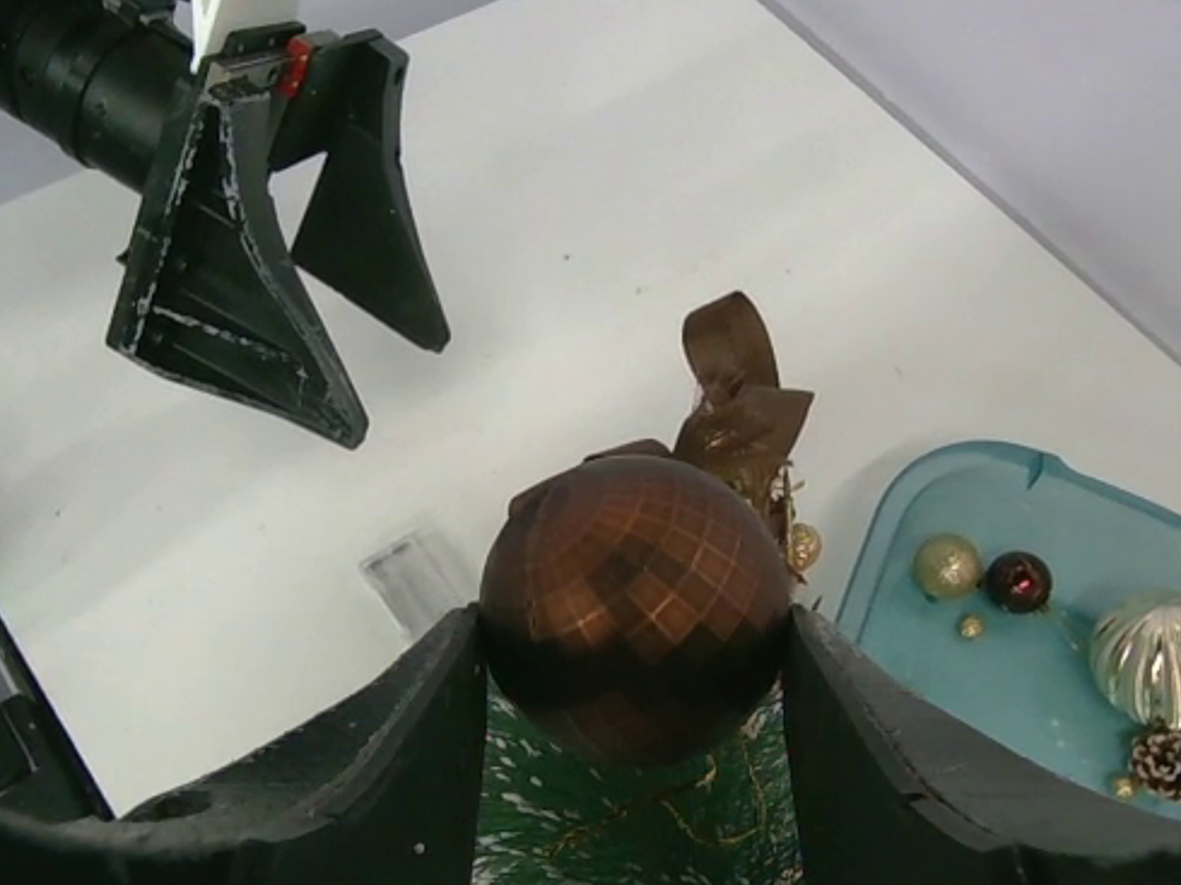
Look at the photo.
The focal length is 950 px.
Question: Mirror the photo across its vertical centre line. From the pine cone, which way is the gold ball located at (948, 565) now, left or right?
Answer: right

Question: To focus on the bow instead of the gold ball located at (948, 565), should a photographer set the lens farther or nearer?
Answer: nearer

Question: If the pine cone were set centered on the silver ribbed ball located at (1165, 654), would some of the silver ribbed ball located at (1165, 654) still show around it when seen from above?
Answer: yes

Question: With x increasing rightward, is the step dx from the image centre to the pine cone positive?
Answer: yes

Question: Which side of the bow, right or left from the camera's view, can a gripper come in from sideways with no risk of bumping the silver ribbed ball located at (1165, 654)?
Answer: left

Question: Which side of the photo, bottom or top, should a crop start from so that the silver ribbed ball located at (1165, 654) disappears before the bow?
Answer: bottom

